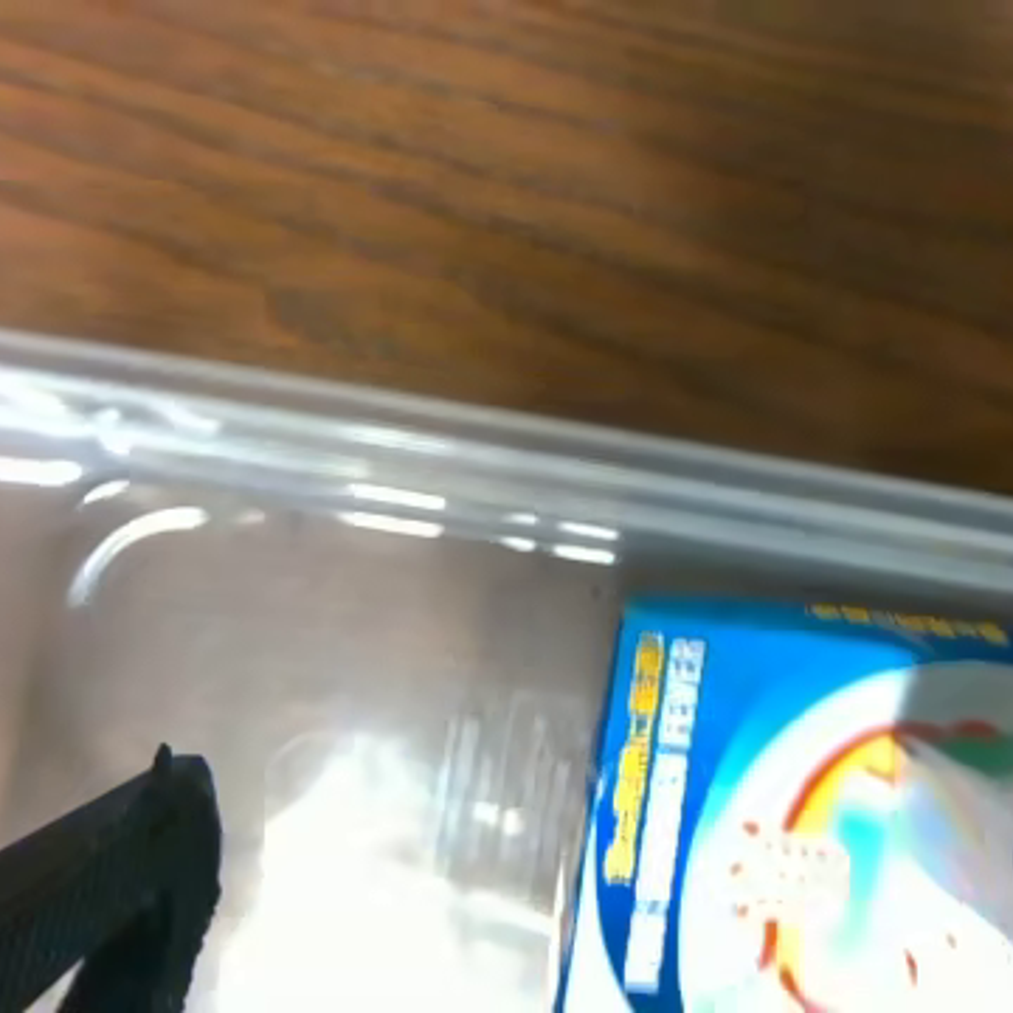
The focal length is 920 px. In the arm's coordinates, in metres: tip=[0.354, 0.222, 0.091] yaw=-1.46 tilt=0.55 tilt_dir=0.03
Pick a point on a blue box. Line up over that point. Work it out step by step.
Blue box: at (848, 817)
Spot straight below the gripper: (600, 746)
Gap right in the picture ≈ 0.046 m
Gap up in the picture ≈ -0.013 m
Picture right, in the arm's axes = (cos(yaw), sin(yaw)) = (cos(-1.46), sin(-1.46)) = (0.111, -0.994)
Picture up, in the arm's axes = (-sin(yaw), cos(yaw)) = (0.994, 0.111)
Move = gap right × picture right + gap up × picture up = 0.046 × (0.111, -0.994) + (-0.013) × (0.994, 0.111) = (-0.008, -0.047) m
New position = tip + move = (0.354, 0.222) + (-0.008, -0.047) = (0.346, 0.175) m
Length of the move = √((-0.008)² + (-0.047)²) = 0.048 m
Lined up before moving (within 0.02 m)? 0.048 ≥ 0.02, so no
